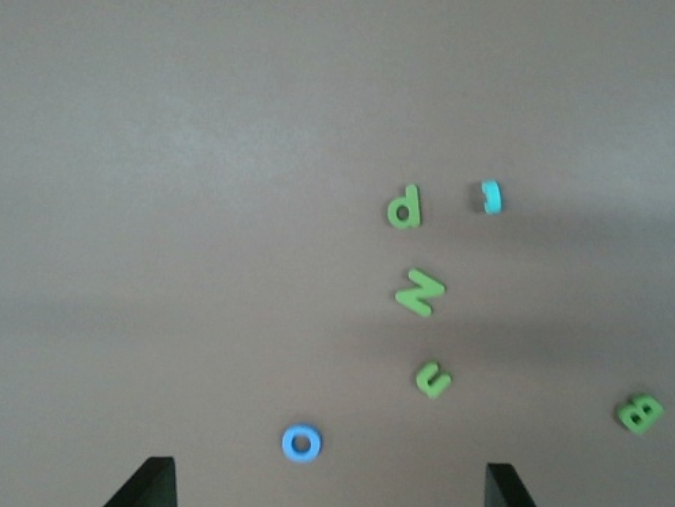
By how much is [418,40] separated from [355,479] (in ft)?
1.21

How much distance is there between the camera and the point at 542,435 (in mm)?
436

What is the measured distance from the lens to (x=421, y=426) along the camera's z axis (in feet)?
1.46

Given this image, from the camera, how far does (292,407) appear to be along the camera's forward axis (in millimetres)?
451

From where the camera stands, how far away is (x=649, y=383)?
42.3 centimetres

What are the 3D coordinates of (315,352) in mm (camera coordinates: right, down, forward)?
(-18, 84, 444)

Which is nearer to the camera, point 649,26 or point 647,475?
point 649,26

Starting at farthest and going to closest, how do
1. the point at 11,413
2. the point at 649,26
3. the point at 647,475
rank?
the point at 11,413 > the point at 647,475 > the point at 649,26

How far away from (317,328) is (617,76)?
1.004 ft

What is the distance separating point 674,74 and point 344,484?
0.43m

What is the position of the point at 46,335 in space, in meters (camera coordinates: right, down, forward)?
(-0.251, 0.071, 0.461)

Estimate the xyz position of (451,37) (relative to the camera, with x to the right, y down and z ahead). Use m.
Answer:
(0.087, -0.163, 0.404)

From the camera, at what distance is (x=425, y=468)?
1.469 ft

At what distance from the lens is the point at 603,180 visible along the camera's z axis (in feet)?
1.33

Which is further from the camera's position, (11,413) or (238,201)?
(11,413)

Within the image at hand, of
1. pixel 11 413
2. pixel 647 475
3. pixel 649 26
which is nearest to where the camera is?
pixel 649 26

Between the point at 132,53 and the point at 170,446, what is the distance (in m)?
0.33

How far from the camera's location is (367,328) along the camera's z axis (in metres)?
0.44

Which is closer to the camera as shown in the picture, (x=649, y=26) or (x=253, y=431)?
(x=649, y=26)

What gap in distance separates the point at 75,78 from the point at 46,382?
25.8 cm

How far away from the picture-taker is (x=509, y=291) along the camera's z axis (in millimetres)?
423

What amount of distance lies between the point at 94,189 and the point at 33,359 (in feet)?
0.53

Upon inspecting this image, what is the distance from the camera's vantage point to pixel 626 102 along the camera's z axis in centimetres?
39.8
